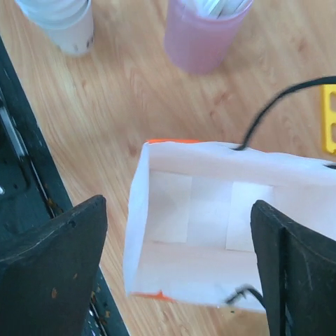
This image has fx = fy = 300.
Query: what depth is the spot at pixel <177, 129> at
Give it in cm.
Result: 48.5 cm
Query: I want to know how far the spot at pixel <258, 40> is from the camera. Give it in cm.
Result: 50.9 cm
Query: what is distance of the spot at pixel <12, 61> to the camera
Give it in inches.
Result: 18.8 in
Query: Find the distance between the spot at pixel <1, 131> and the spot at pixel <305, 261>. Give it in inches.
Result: 19.2 in
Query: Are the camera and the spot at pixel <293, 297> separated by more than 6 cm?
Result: Yes
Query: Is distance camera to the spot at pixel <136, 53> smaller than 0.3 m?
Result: No
